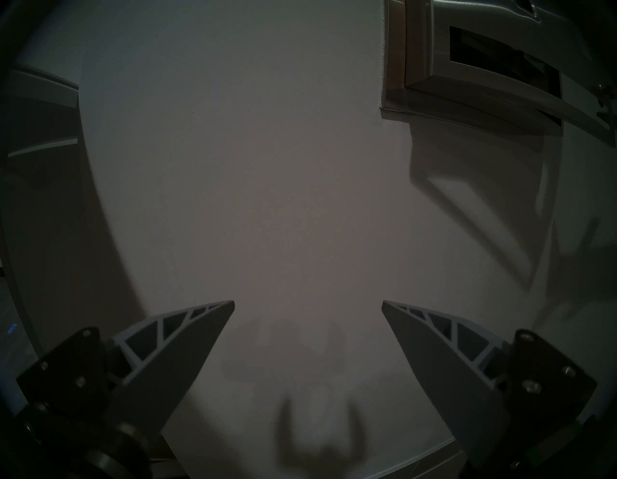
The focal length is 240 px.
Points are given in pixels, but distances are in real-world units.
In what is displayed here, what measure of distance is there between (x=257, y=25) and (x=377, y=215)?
21.8 centimetres

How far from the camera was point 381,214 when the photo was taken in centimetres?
26.1

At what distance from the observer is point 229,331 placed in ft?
0.808

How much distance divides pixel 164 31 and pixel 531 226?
585 mm

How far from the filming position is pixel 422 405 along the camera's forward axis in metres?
0.402

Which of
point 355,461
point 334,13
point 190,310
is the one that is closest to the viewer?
point 190,310

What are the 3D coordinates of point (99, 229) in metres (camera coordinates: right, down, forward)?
(-0.186, -0.010, 0.183)

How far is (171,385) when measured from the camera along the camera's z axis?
6.8 centimetres

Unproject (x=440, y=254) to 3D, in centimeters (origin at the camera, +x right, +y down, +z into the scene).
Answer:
(17.9, 1.9, 30.4)

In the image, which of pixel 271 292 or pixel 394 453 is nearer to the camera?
pixel 271 292

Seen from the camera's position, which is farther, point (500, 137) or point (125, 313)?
point (500, 137)

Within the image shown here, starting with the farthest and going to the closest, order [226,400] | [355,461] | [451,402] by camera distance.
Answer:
[355,461] → [226,400] → [451,402]

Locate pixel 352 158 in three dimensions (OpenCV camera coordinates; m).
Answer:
(0.046, -0.083, 0.234)

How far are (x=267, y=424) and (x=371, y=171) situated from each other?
0.360 m

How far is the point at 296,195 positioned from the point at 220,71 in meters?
0.127

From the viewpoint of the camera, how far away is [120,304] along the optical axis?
0.205 meters

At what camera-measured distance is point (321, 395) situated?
312 mm

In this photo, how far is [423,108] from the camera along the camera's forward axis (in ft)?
0.780

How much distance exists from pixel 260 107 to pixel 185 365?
20.1cm

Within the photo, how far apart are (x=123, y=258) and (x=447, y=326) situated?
0.250 metres

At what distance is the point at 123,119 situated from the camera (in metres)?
0.166

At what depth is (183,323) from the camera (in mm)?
79

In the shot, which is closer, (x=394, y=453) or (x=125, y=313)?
(x=125, y=313)
